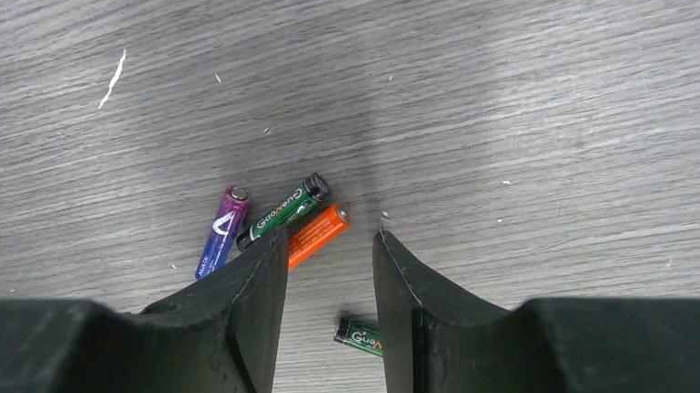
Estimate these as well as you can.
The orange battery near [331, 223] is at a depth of 14 cm.
